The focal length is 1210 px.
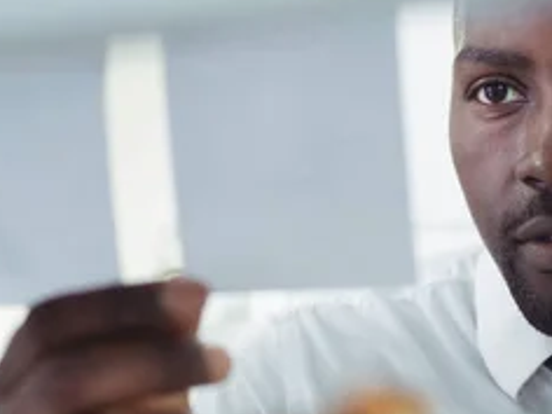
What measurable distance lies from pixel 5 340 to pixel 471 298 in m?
0.29

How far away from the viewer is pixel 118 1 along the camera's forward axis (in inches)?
26.5

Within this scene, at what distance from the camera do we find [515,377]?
2.42 feet

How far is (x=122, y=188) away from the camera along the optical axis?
75cm

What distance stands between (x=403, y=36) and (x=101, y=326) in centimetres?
25

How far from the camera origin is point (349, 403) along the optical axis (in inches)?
29.2

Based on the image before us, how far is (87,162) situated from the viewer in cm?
76

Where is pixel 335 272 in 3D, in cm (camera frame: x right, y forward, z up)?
(4, 72, -4)

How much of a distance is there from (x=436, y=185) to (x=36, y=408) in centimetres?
28

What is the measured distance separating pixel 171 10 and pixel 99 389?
244 mm

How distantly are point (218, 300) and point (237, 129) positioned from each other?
10 cm

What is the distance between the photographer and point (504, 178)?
73 cm

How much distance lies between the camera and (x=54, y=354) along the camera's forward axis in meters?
0.75

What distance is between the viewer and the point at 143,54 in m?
0.73

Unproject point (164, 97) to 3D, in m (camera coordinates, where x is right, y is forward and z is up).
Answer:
(-0.07, 0.74, 0.07)

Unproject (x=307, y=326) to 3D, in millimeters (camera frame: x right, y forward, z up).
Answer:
(19, 742, -73)

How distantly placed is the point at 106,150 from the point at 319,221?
0.14m

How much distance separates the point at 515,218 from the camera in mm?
733
